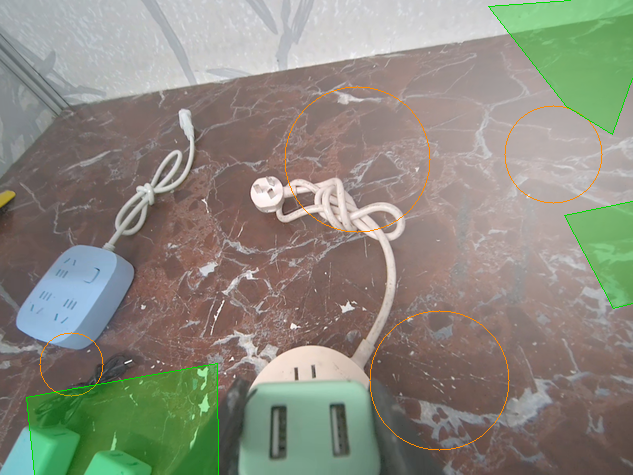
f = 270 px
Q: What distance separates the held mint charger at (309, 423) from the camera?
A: Approximately 0.079m.
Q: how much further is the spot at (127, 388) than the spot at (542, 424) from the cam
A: 0.061m farther.
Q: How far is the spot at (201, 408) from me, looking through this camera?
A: Approximately 0.217m.
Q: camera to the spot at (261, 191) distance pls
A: That's 0.285m.
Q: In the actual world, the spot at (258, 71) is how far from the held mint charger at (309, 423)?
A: About 0.579m.
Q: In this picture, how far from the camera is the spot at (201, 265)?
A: I'd estimate 0.292m.
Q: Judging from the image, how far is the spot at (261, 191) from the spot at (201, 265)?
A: My estimate is 0.103m.
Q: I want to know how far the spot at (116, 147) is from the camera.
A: Around 0.464m.
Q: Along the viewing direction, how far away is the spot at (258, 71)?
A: I'd say 0.521m.
